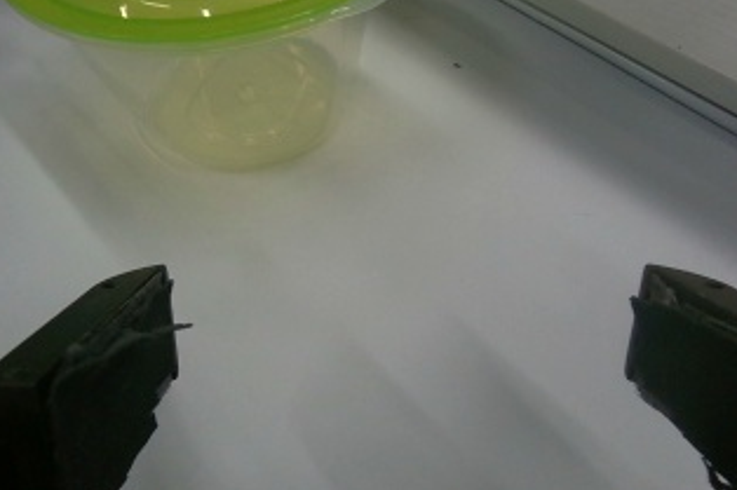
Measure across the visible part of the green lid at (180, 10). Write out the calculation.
Physical size ≈ 7.3 cm
Edges: (19, 10), (339, 10)
Size in pixels = 339 - 19 = 320 px
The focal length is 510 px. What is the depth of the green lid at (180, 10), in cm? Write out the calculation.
Distance = focal length · physical size / size in pixels = 510 · 7.3 / 320 = 11.6 cm
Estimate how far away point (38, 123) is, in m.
0.182
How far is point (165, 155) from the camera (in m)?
0.173
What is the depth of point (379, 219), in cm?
15.7
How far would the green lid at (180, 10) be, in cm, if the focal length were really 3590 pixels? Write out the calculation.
Distance = focal length · physical size / size in pixels = 3590 · 7.3 / 320 = 81.9 cm
